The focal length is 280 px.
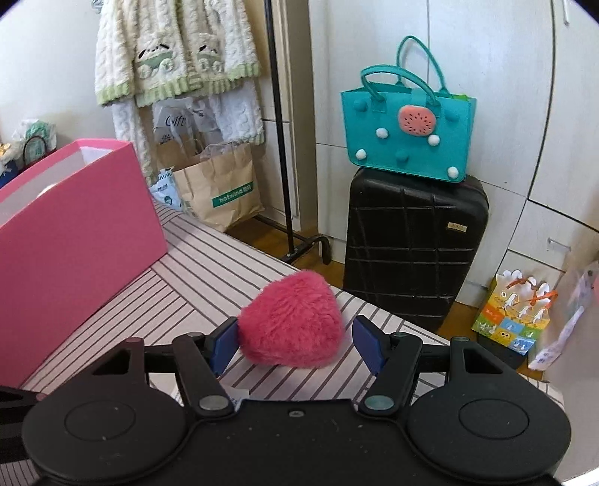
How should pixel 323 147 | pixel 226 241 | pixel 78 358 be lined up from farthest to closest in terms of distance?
1. pixel 323 147
2. pixel 226 241
3. pixel 78 358

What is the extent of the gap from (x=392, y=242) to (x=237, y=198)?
639 mm

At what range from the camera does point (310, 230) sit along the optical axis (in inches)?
53.64

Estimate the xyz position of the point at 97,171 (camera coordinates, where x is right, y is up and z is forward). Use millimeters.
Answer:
(-144, 54, 158)

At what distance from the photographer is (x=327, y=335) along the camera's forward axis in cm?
13.8

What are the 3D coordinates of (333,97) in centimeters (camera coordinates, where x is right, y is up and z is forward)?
(10.5, 44.6, 77.1)

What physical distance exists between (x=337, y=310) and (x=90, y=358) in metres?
0.182

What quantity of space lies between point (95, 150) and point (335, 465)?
33.4 cm

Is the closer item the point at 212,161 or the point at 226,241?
the point at 226,241

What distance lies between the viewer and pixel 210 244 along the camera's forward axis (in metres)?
0.246

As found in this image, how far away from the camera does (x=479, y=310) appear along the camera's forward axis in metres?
0.828

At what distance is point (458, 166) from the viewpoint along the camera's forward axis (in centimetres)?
54.0

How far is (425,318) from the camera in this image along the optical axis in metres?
0.753

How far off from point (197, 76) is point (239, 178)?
0.439 meters

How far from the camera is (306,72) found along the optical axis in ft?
3.127

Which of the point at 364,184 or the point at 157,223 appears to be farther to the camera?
the point at 364,184

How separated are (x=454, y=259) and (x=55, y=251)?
2.393ft

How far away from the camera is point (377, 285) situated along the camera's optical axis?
0.780m

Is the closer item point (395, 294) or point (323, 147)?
point (395, 294)

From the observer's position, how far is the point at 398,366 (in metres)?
0.071

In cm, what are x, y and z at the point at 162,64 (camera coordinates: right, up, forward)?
(-41.5, 56.0, 65.8)

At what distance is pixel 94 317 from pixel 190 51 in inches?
34.98

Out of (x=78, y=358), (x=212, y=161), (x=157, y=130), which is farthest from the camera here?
(x=157, y=130)
